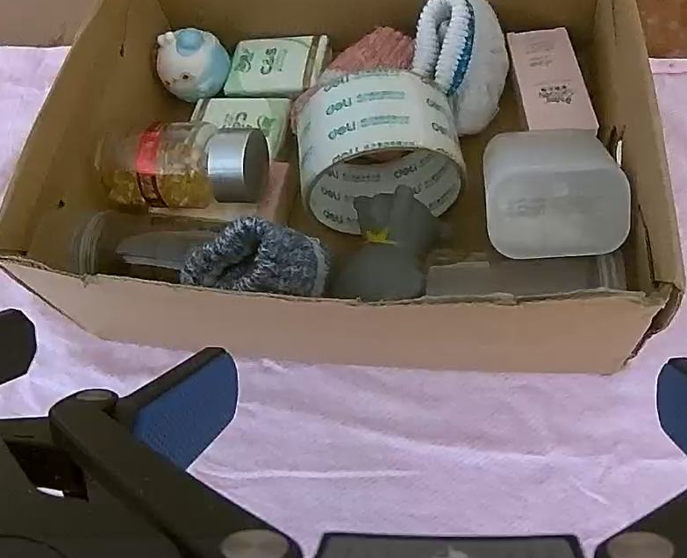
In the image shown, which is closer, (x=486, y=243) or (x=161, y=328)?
(x=161, y=328)

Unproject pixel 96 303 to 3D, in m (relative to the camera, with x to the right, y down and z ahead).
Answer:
(-0.113, 0.013, 0.283)

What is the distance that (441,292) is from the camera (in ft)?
0.910

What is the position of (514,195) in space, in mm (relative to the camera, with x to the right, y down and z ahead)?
(71, -35, 264)

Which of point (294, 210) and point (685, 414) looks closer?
point (685, 414)

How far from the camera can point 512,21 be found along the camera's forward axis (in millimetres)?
361

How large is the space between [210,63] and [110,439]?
33.9cm

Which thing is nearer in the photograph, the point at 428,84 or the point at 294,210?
the point at 428,84

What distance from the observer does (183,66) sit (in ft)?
1.234

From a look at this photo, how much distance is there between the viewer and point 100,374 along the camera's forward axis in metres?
0.349

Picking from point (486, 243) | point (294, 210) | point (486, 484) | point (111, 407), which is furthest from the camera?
point (294, 210)

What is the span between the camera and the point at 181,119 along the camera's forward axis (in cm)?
40.9

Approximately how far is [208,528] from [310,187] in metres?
0.243

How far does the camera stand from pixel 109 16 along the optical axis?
337 millimetres

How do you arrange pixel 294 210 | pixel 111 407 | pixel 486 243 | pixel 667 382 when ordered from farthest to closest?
pixel 294 210
pixel 486 243
pixel 667 382
pixel 111 407

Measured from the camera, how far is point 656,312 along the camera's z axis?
212mm

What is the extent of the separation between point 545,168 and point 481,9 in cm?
12.8

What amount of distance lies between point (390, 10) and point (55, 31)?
1.038 feet

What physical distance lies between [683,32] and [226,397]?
401 mm

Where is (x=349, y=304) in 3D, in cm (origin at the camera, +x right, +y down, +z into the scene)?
(0.2, 0.9, 22.6)

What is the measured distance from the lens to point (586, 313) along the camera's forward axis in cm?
21.9

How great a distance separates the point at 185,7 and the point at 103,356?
22.1cm

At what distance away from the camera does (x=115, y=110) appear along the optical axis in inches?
14.04
